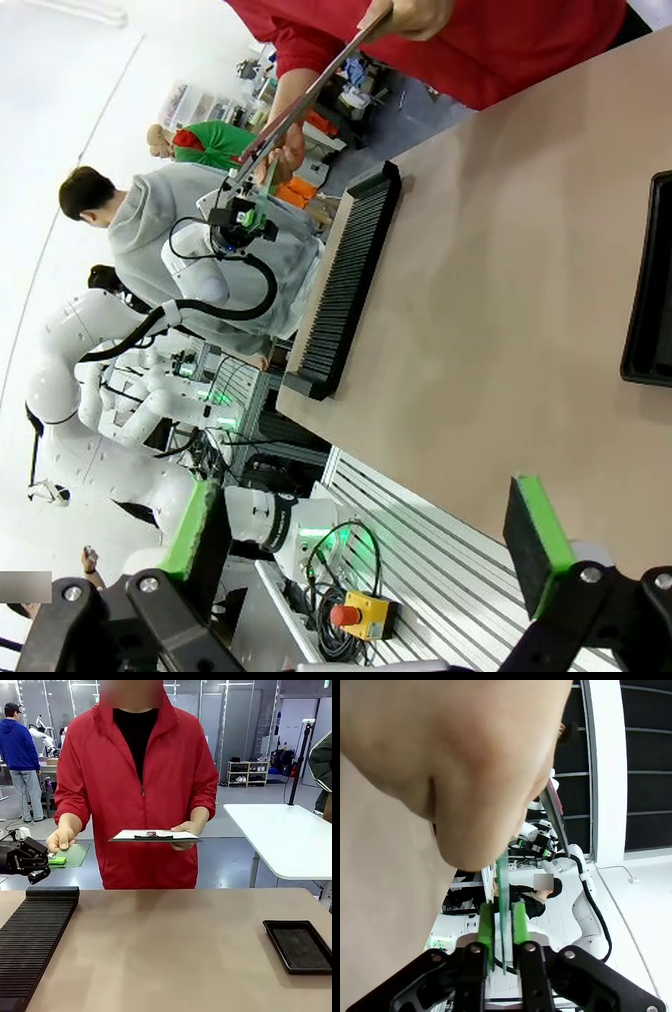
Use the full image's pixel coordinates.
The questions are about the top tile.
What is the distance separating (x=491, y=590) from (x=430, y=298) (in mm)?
431

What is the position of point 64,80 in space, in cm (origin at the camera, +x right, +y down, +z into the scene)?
(-283.3, -266.6, 424.5)

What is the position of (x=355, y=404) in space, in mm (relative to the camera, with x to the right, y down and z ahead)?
(31, 116, 835)

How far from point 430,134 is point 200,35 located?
3.299 m

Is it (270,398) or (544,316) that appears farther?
(270,398)

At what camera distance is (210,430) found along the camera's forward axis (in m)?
2.112

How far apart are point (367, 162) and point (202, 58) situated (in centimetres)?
252.1

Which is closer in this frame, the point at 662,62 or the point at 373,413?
the point at 662,62

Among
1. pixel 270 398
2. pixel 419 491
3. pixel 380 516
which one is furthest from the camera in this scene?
pixel 270 398

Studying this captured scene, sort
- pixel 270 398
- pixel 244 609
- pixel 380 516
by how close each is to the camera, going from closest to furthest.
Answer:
pixel 380 516
pixel 244 609
pixel 270 398

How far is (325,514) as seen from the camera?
1039mm

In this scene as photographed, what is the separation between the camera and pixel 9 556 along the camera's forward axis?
3301mm

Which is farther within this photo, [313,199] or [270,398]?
[313,199]

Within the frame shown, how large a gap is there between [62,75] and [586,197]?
216.95 inches

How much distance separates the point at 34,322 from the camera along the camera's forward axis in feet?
14.821

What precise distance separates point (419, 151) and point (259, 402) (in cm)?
143.9

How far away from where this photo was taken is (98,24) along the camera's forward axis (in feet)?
13.987

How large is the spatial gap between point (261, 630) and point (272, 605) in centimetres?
9.2

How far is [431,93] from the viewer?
331.6cm

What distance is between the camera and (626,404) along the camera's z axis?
375 mm

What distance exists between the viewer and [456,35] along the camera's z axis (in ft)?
2.059

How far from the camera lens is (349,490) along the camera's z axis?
1066 mm

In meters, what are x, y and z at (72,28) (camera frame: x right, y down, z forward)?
(-2.815, -3.280, 4.143)
